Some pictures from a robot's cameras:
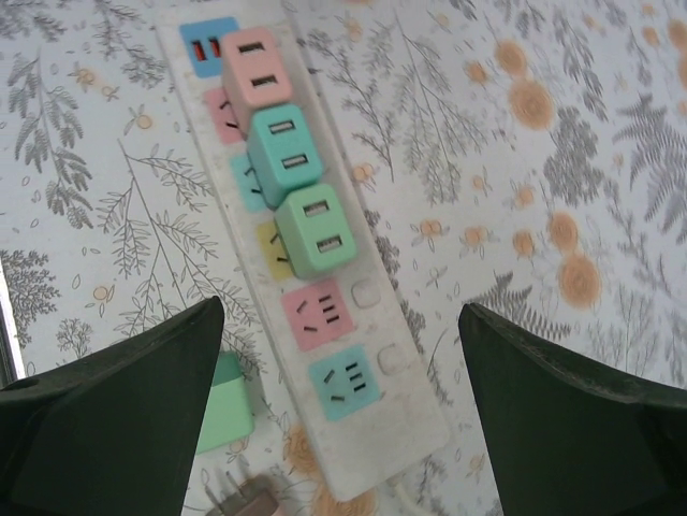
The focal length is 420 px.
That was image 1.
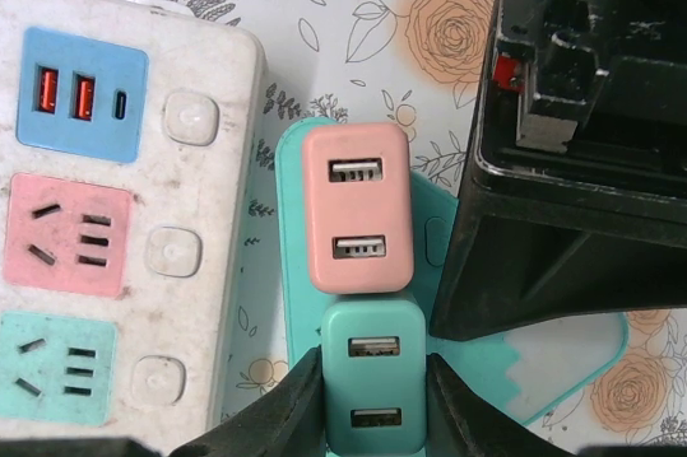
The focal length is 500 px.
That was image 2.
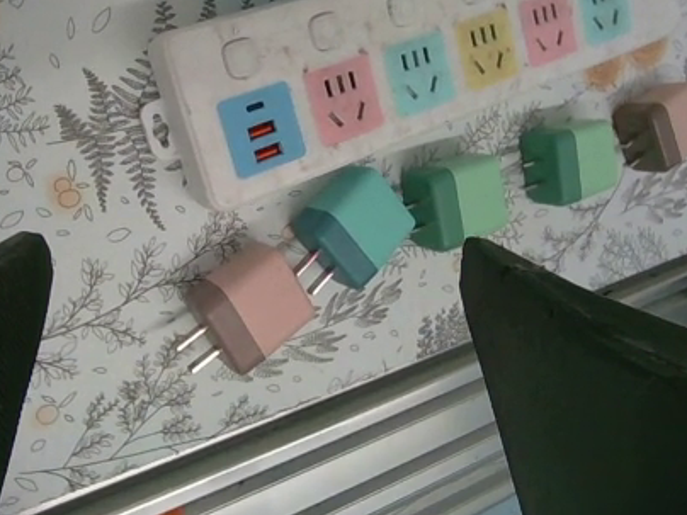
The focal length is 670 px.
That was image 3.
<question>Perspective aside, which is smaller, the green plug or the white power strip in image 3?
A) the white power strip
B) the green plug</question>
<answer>B)</answer>
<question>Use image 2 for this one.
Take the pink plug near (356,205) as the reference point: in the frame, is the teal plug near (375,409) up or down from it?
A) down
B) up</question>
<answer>A)</answer>
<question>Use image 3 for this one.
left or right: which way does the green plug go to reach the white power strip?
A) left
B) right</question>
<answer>A)</answer>
